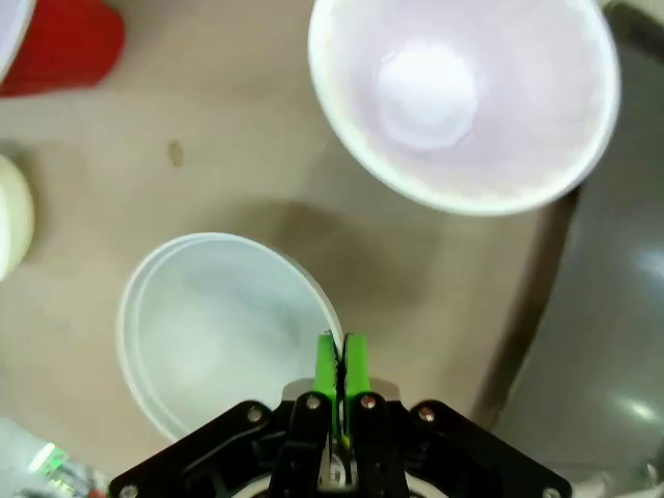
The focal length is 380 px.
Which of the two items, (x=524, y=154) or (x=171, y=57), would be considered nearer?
(x=524, y=154)

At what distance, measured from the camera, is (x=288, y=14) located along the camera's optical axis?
0.604ft

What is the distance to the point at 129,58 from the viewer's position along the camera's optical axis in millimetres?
197

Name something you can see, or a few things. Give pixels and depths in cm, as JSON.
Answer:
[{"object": "bowl", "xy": [223, 332], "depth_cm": 18.9}]

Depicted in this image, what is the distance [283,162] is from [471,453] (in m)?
0.178

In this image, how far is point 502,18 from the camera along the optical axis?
118 millimetres

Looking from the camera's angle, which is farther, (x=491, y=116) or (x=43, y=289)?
(x=43, y=289)

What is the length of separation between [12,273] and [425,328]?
357 mm

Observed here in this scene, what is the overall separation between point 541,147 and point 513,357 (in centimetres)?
16.5

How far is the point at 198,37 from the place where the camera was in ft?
0.628

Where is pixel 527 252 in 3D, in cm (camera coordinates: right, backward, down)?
(11.8, -21.3, -0.3)

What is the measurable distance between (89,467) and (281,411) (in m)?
0.401

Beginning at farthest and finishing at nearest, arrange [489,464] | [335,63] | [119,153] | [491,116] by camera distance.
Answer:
[119,153] → [491,116] → [335,63] → [489,464]

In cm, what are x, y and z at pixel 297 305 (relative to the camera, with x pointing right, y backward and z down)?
(-1.9, -17.8, 2.3)

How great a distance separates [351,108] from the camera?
10.9 cm

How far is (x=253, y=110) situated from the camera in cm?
20.3

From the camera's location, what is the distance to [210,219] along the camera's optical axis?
22.5cm

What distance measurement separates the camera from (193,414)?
18.6cm
